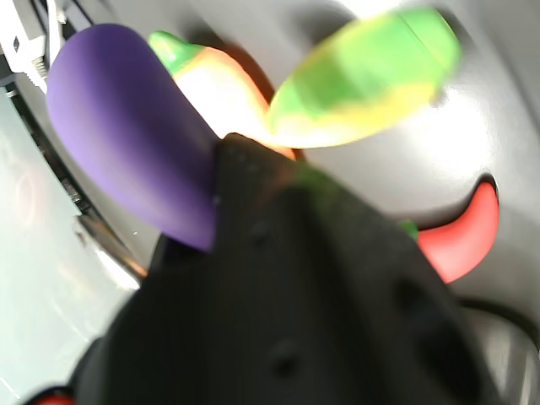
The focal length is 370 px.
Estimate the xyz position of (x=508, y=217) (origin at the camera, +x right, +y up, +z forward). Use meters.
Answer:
(0.153, -0.008, 0.181)

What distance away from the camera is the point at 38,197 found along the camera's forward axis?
1.408ft

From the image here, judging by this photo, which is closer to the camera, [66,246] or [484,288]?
[484,288]

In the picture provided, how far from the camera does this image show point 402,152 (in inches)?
7.88

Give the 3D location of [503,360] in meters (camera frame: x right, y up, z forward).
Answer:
(0.160, -0.103, 0.174)

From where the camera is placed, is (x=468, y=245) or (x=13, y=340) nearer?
(x=468, y=245)

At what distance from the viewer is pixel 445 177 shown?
0.19 meters

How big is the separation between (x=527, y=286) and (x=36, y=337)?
24.75 inches

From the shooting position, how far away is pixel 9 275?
0.43m

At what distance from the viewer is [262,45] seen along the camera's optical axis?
0.20m

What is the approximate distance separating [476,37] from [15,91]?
1.756 ft

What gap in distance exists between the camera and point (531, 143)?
152mm

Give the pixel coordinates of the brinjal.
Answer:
(127, 136)

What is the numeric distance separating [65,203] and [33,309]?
0.18 meters

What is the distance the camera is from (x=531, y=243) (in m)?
0.18

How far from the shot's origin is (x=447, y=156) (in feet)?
0.61

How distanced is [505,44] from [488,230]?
0.11 m

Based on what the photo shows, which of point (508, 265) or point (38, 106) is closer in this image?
point (508, 265)
